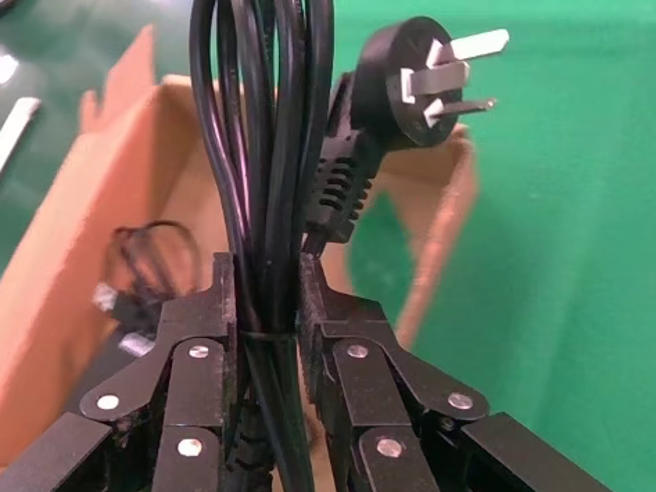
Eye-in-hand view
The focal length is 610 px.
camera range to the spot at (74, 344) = 0.310 meters
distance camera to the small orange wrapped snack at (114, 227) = no small orange wrapped snack in this image
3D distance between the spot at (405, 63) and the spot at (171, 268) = 0.179 meters
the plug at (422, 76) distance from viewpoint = 0.209 meters
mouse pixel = not found
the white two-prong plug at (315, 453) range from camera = can't see any white two-prong plug
